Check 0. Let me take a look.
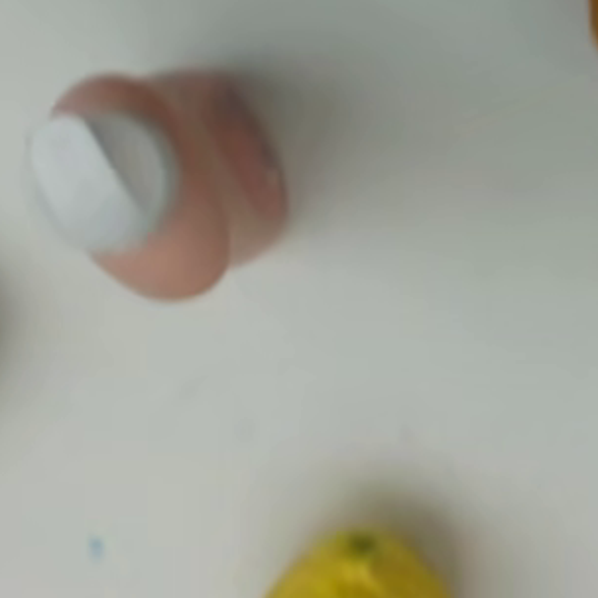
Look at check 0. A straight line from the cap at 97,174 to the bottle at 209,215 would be 3 centimeters long.
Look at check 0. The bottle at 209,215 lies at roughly 25 centimeters from the camera.
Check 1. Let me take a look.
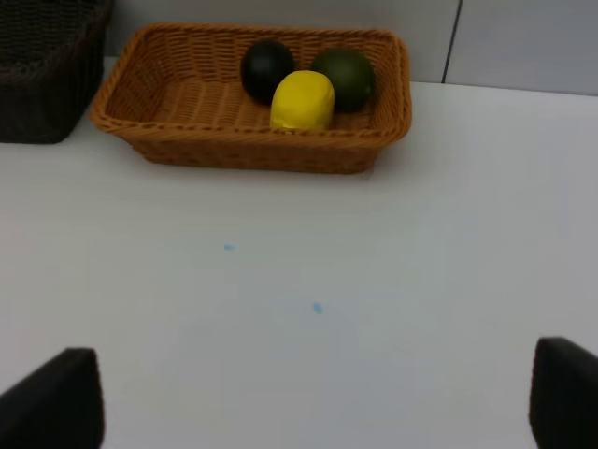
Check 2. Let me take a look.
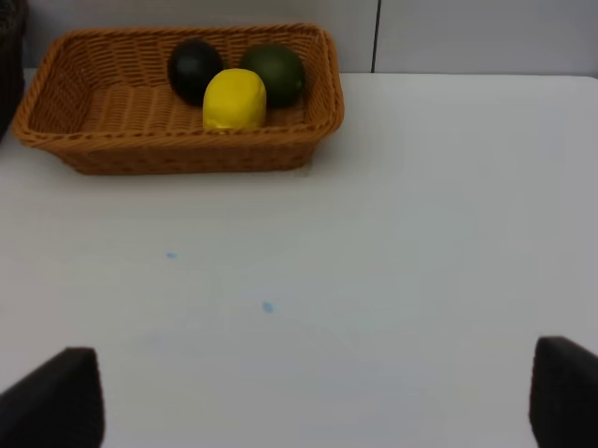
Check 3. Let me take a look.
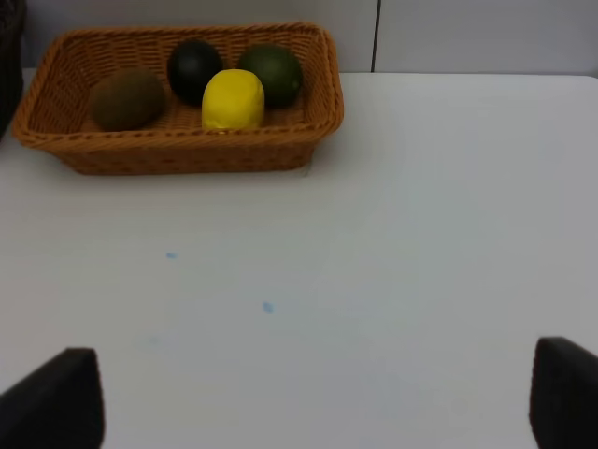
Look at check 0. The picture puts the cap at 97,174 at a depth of 22 centimeters.
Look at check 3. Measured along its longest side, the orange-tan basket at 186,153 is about 29 centimeters.
